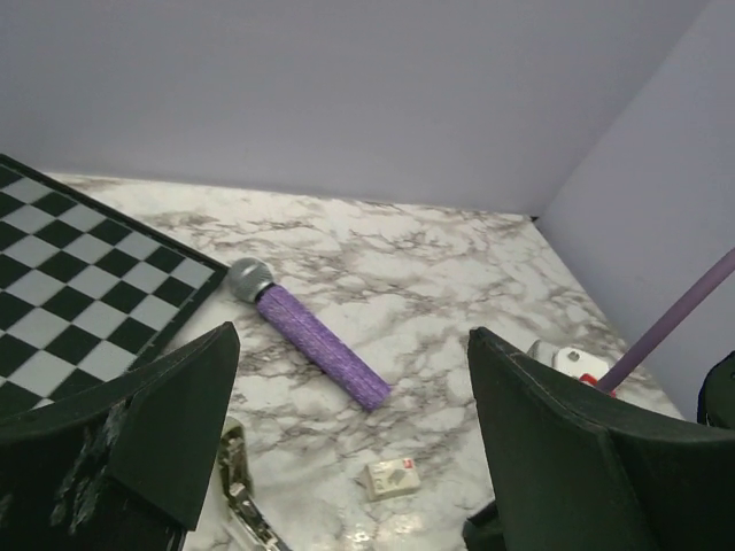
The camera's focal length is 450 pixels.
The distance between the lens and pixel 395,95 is 677 millimeters.
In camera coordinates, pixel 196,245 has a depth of 588 millimeters.
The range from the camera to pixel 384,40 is 608 millimeters.
